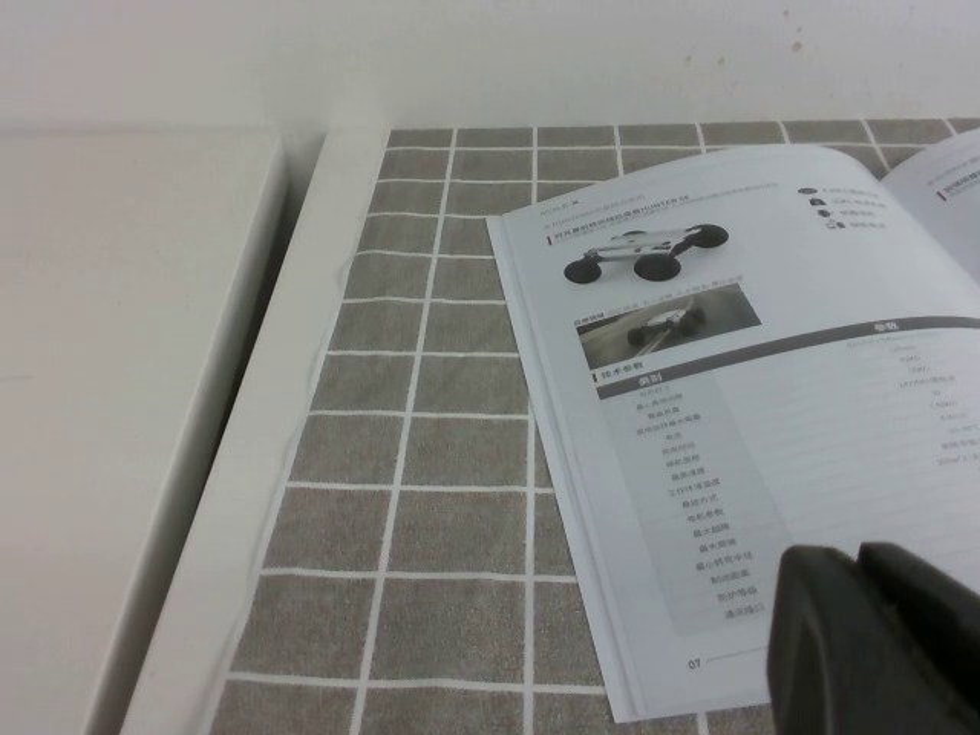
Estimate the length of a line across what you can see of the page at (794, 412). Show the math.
Real span ≈ 17.2 cm
Opposite edges: (553, 475), (969, 367)
Span in the image = sqrt((969 - 553)^2 + (475 - 367)^2) = 430 px
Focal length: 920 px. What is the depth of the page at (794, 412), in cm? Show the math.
Depth = focal length * real span / span in the image = 920 * 17.2 / 430 = 36.8 cm
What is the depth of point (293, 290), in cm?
45.8
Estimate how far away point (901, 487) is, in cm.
33.0
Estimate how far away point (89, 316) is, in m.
0.446
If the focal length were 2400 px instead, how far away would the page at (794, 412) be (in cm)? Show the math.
Depth = focal length * real span / span in the image = 2400 * 17.2 / 430 = 96.0 cm
